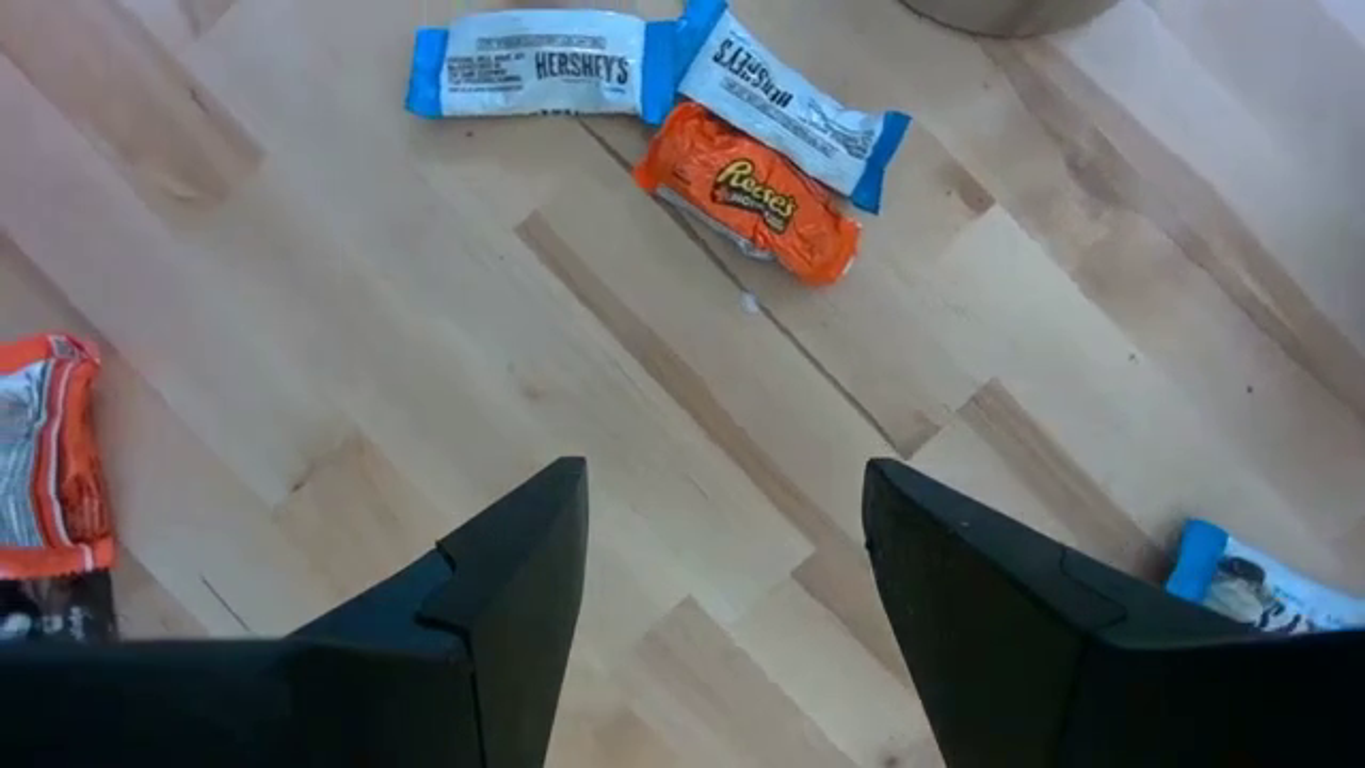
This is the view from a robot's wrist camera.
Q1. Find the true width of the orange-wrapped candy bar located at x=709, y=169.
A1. 0.031 metres wide.

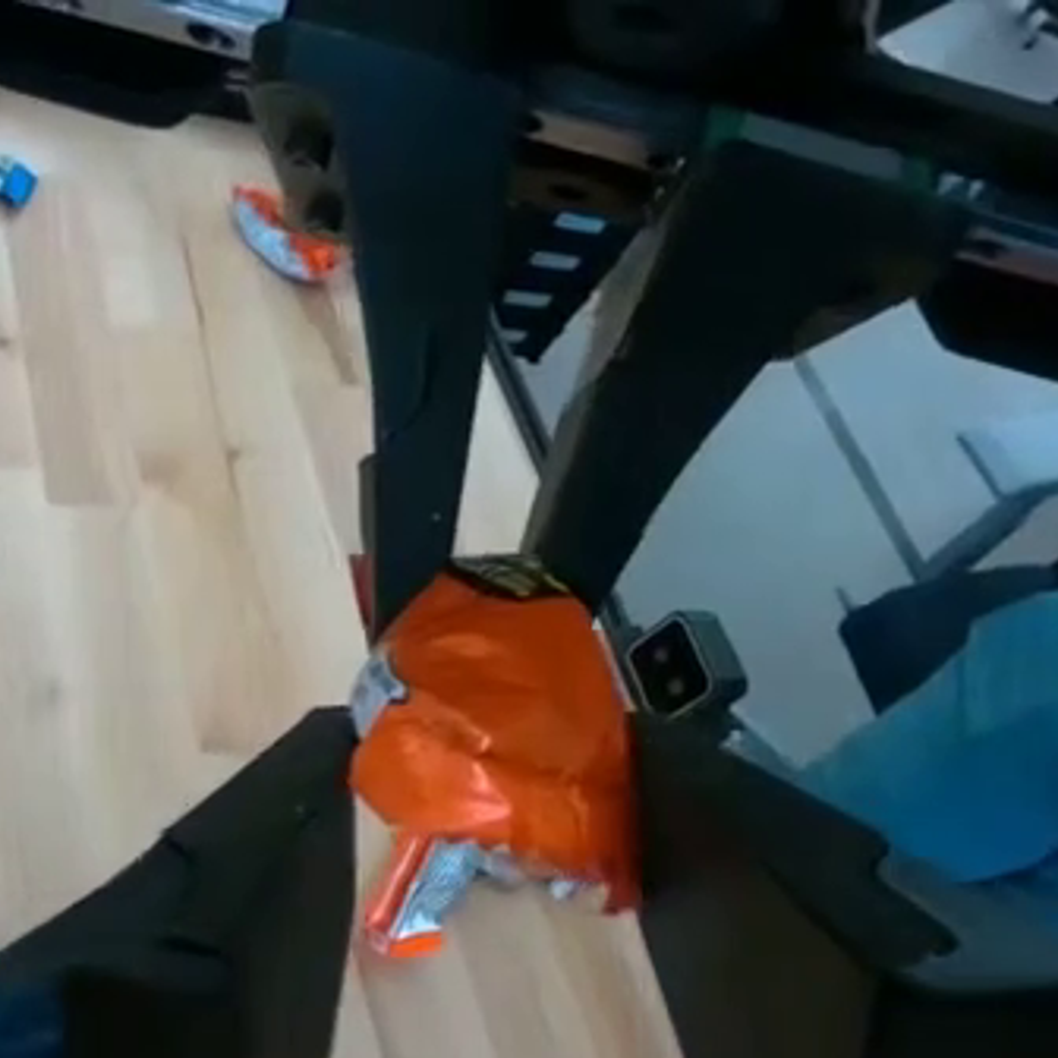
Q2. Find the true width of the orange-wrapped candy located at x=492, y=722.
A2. 0.027 metres wide.

